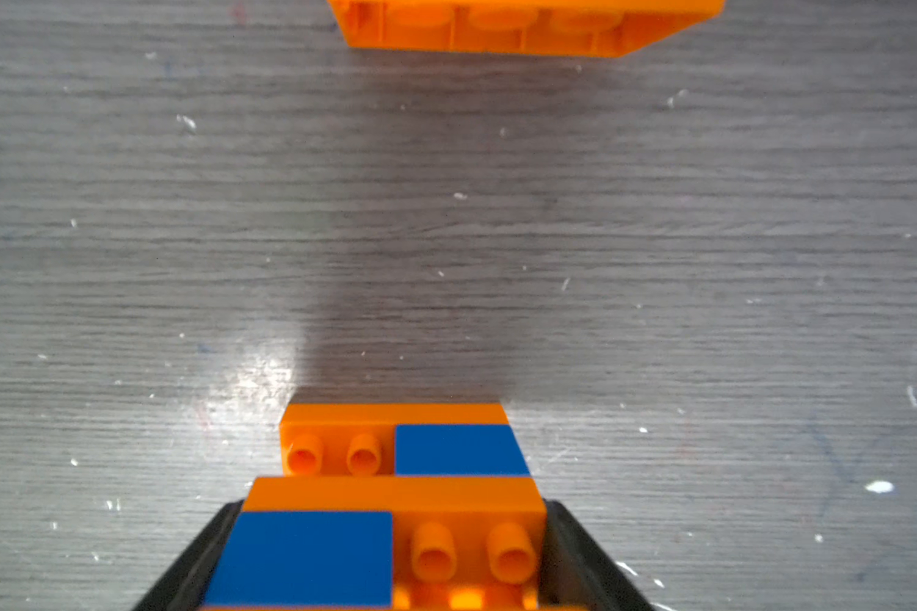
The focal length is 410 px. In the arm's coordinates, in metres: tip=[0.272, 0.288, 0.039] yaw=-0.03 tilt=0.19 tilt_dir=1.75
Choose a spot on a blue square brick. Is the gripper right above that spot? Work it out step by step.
Blue square brick: at (297, 558)
Spot straight below the gripper: (405, 520)
Error right in the image ≈ -0.019 m
Error up in the image ≈ 0.009 m (measured parallel to the ground, though from here the point appears below the landing spot)
Image right, in the arm's axes = (cos(yaw), sin(yaw)) = (cos(-0.03), sin(-0.03)) = (1.000, -0.030)
Image up, in the arm's axes = (-sin(yaw), cos(yaw)) = (0.030, 1.000)
Move = error right × image right + error up × image up = -0.019 × (1.000, -0.030) + 0.009 × (0.030, 1.000) = (-0.019, 0.010) m
Target = tip + move = (0.272, 0.288) + (-0.019, 0.010) = (0.253, 0.298) m
Length of the move = √((-0.019)² + 0.010²) = 0.021 m
Lined up (within 0.02 m)? 0.021 ≥ 0.02, so no
